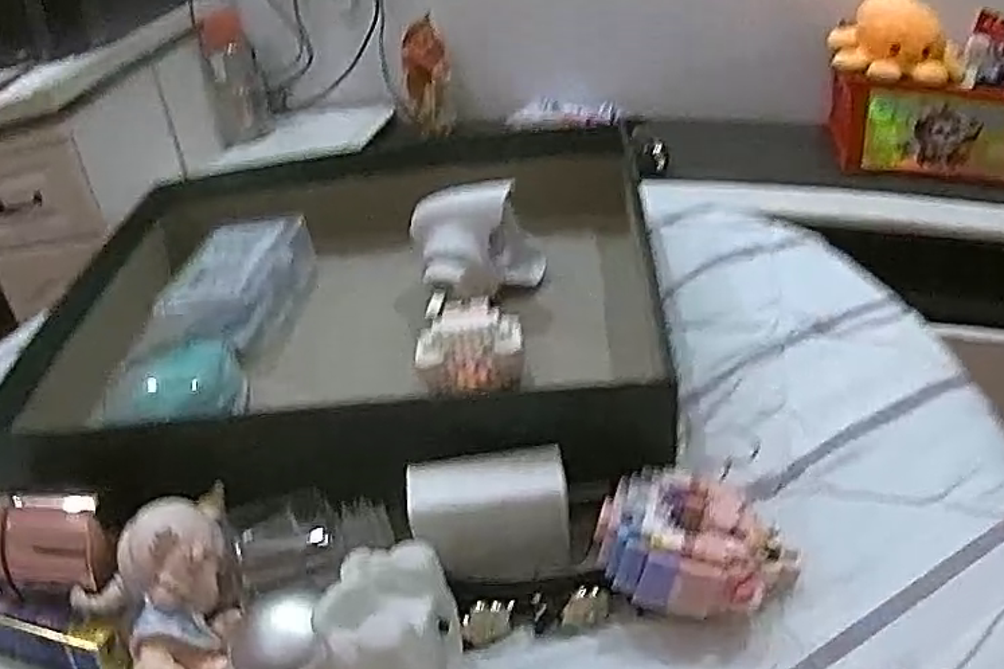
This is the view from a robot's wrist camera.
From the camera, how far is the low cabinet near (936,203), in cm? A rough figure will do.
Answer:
~107 centimetres
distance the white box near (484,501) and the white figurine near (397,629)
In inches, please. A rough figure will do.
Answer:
~2 inches
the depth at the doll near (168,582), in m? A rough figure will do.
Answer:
~0.24 metres
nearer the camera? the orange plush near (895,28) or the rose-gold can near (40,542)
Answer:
the rose-gold can
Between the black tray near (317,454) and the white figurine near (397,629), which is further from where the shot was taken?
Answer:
the black tray
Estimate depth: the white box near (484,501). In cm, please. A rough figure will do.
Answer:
~25 centimetres
